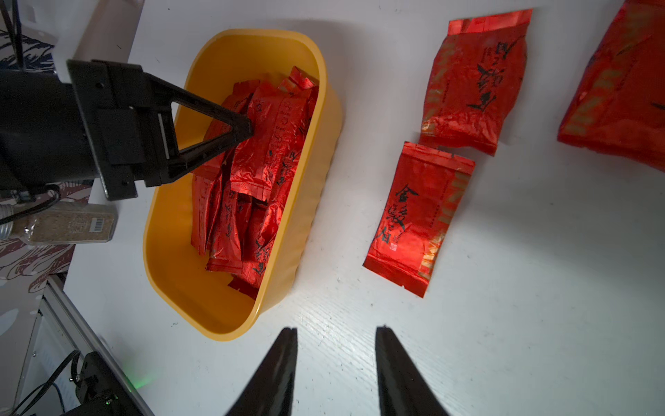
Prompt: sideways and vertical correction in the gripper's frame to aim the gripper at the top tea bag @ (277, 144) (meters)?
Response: You'd move 0.05 meters to the left and 0.04 meters up.

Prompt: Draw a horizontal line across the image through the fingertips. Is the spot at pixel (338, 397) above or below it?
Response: The spot at pixel (338, 397) appears below the fingertips in the image.

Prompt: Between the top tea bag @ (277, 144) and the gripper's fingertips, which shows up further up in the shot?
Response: The top tea bag @ (277, 144) is further up in the shot.

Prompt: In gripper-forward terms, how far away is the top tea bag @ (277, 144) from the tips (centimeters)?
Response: Looks like 14 centimeters.

